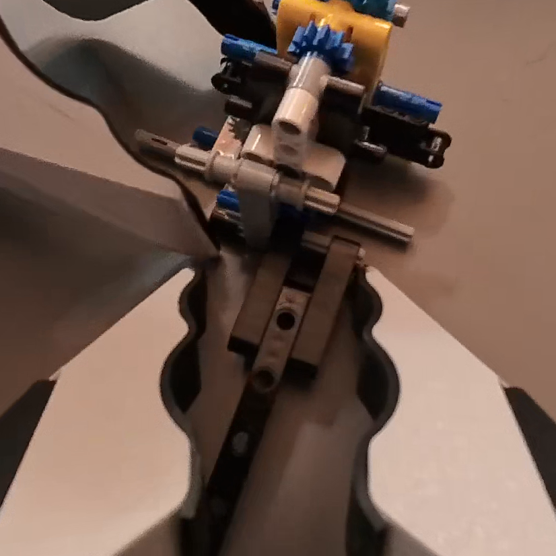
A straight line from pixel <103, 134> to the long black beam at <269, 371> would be 6.9 centimeters long.
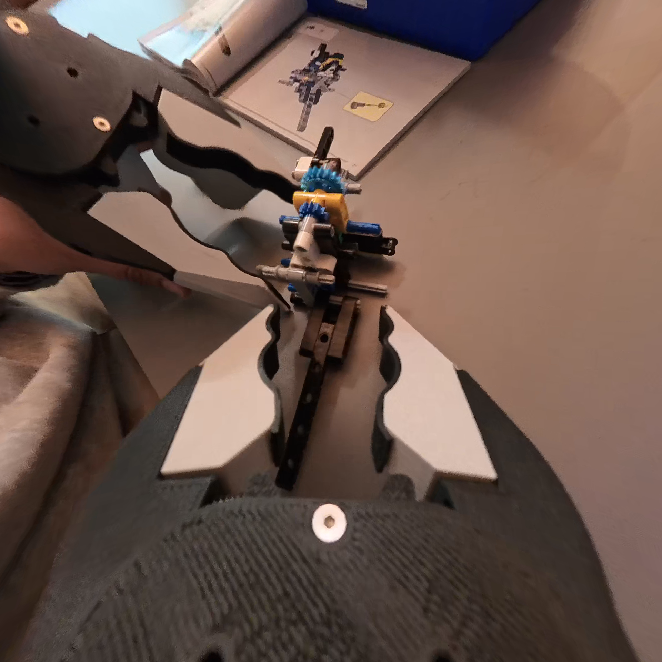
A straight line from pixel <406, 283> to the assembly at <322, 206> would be 6.8 centimeters long.
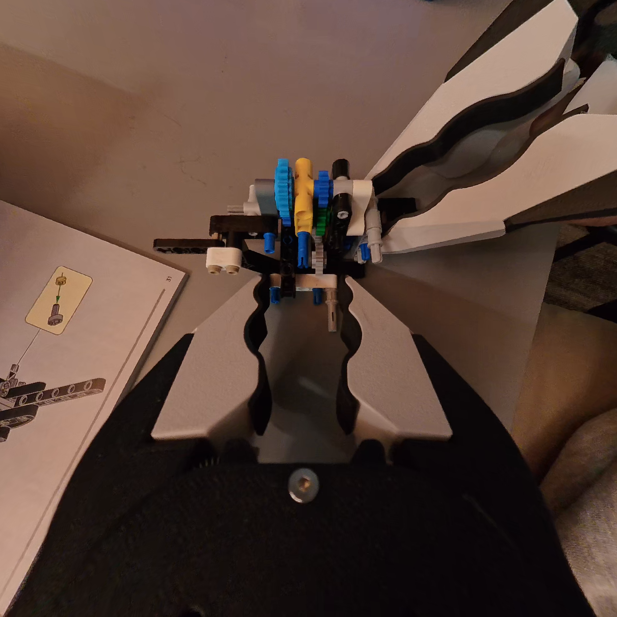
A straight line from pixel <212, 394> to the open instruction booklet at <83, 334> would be 11.9 centimeters long.
